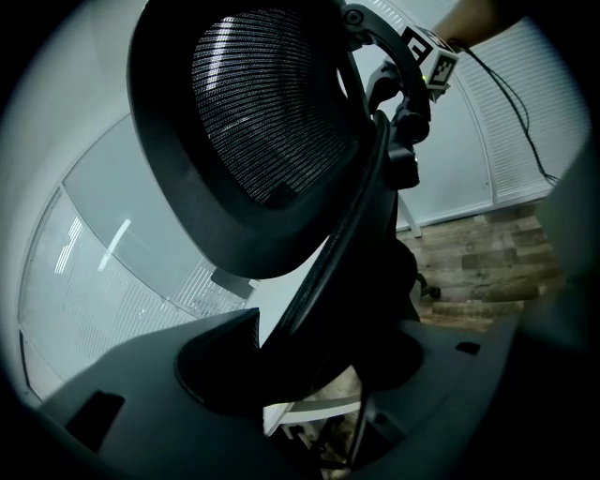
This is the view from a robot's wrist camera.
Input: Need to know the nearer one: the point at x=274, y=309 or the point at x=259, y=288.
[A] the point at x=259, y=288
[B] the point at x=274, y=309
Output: [B]
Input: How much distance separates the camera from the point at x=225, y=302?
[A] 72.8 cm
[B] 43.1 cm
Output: [A]
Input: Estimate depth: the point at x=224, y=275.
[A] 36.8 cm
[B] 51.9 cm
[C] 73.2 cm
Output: [C]
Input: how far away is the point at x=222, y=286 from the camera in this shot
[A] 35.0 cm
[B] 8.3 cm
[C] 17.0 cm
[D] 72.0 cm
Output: [D]
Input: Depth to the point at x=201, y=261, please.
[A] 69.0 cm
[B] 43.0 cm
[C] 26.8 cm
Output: [A]
